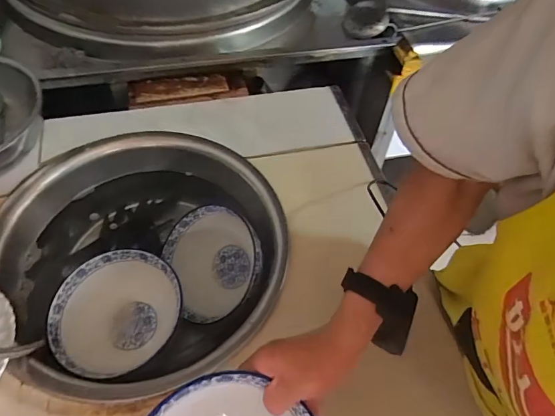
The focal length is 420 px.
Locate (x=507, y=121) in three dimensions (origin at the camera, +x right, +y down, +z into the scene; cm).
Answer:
(18.2, -6.9, 33.1)

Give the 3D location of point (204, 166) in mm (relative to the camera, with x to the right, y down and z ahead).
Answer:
(-145, -83, 830)

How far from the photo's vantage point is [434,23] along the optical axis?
115.9 cm

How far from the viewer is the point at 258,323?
601mm

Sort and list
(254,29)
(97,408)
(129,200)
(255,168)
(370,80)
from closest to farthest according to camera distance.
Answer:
(97,408) → (255,168) → (129,200) → (254,29) → (370,80)

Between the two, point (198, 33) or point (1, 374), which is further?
point (198, 33)

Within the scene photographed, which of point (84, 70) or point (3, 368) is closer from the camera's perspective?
point (3, 368)

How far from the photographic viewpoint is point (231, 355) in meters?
0.572

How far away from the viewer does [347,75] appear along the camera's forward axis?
1.138 meters

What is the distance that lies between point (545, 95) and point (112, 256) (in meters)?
0.633

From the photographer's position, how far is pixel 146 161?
82.8 centimetres

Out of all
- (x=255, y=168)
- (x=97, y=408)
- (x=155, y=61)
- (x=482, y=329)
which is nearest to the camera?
(x=482, y=329)

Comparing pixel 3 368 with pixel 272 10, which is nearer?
pixel 3 368

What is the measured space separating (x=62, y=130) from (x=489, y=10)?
117.7 centimetres

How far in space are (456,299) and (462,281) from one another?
0.105 ft

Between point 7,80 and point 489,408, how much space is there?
974mm

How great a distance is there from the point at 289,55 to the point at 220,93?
19.6cm

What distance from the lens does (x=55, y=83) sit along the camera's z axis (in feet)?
2.993

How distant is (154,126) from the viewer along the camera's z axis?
82.3 cm

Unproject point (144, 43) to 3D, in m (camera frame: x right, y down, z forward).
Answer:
(-0.308, -0.381, 0.964)

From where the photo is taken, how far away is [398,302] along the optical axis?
457 millimetres

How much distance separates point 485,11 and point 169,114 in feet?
3.169

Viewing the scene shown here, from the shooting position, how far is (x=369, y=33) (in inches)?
43.36
